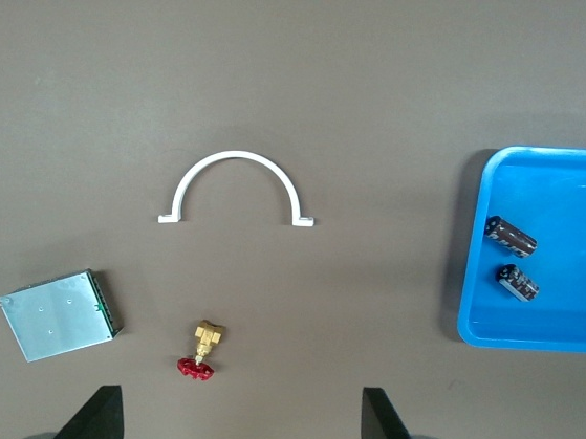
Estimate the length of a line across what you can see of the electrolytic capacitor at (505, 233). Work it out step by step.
Actual span ≈ 6.7 cm
Edge pixels: (487, 222), (533, 251)
Apparent span = √((533 - 487)² + (251 - 222)²) = 54 px
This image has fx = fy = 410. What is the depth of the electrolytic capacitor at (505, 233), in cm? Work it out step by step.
Depth = focal length · actual span / apparent span = 410 · 6.7 / 54 = 50.9 cm
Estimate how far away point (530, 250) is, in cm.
51.1
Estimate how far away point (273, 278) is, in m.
0.559
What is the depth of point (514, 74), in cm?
49.4
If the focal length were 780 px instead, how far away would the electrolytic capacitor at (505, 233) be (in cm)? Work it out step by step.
Depth = focal length · actual span / apparent span = 780 · 6.7 / 54 = 96.8 cm
